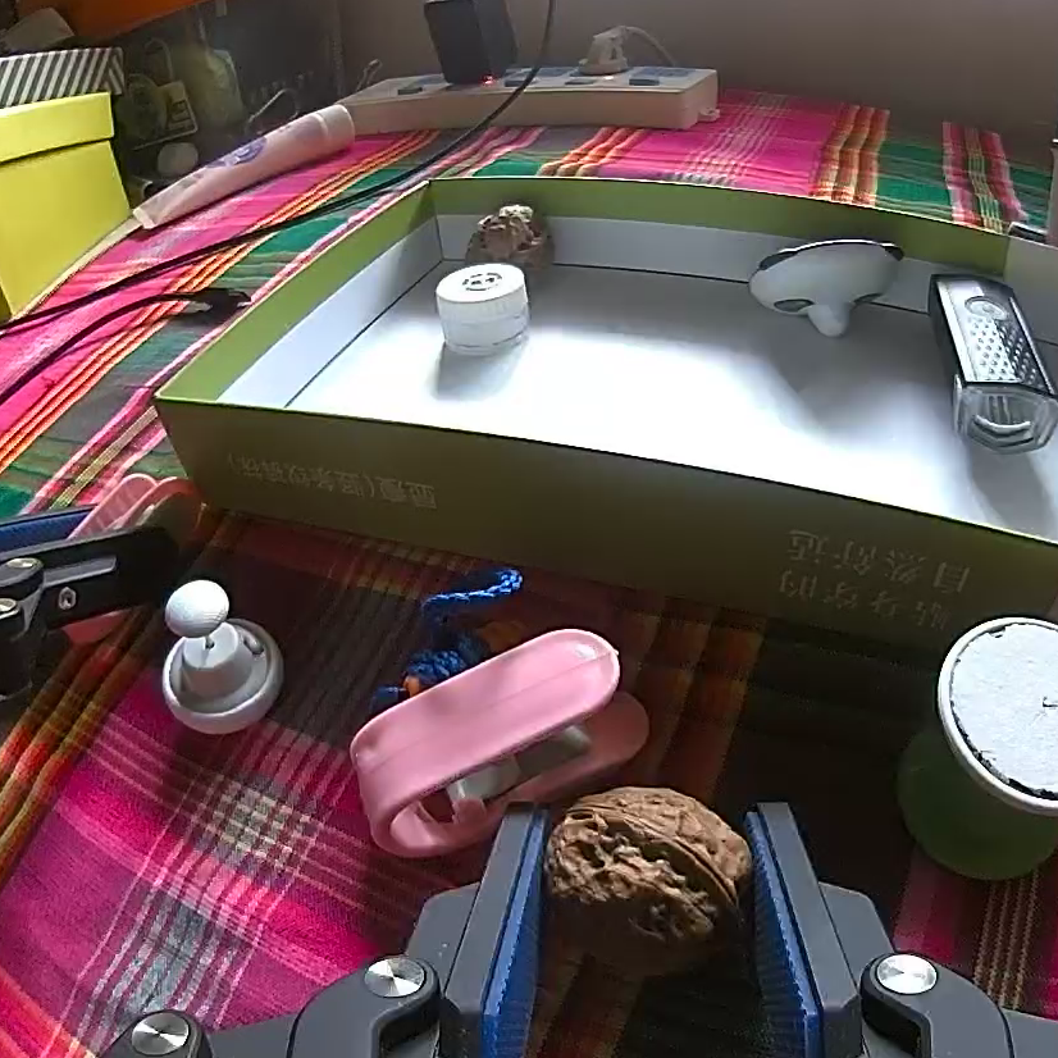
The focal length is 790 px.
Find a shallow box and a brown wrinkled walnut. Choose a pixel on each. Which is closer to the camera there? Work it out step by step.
Shallow box: at (676, 437), depth: about 19.4 cm
Brown wrinkled walnut: at (647, 876), depth: about 10.3 cm
Depths: 10.3 < 19.4
Closer to the camera: brown wrinkled walnut
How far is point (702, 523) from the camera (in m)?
0.140
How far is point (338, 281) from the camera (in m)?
0.216
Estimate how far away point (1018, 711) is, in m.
0.106
